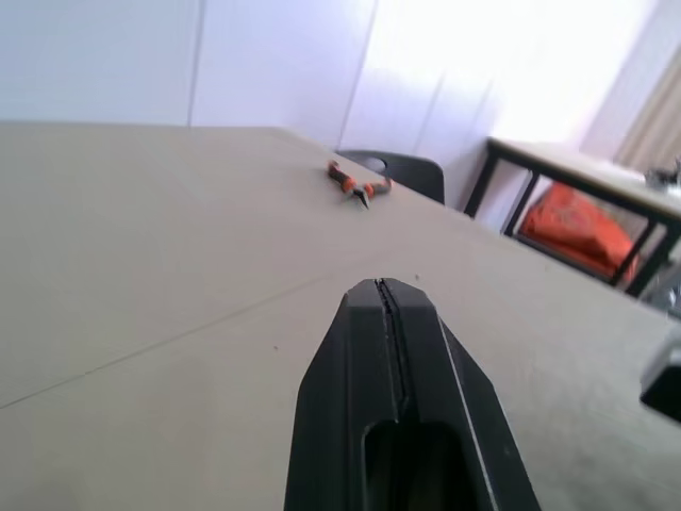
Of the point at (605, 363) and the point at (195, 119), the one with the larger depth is the point at (195, 119).
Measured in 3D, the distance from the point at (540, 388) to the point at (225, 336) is 9in.
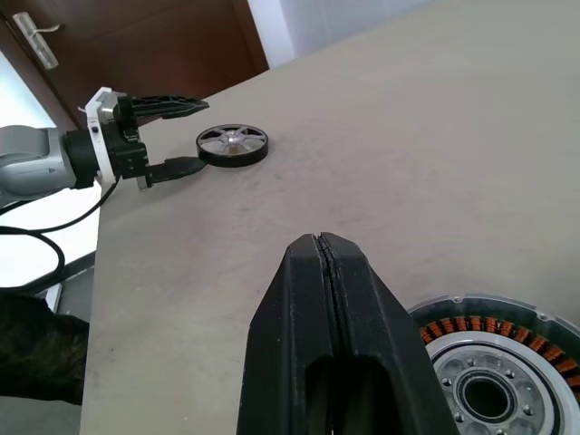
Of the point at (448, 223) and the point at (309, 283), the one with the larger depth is the point at (448, 223).
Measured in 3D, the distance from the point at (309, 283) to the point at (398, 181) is 10in.
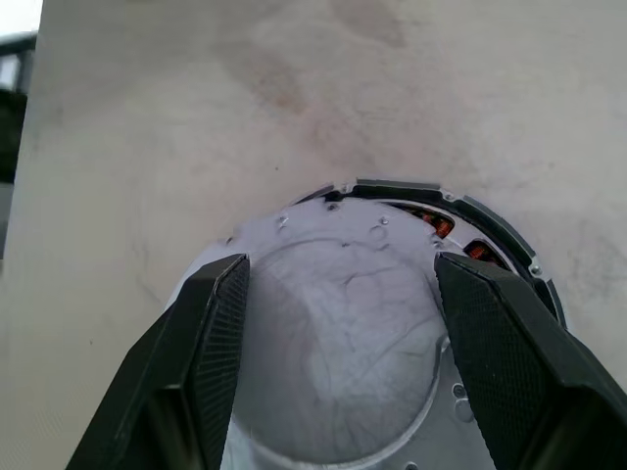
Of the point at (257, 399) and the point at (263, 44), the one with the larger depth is the point at (263, 44).
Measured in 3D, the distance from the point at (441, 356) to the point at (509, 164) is 4in.
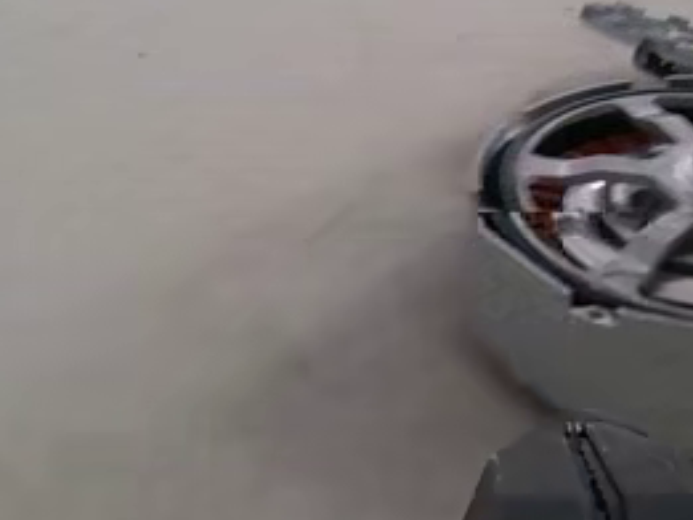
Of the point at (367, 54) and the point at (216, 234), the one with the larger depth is the point at (367, 54).
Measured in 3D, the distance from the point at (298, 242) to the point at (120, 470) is 3in.
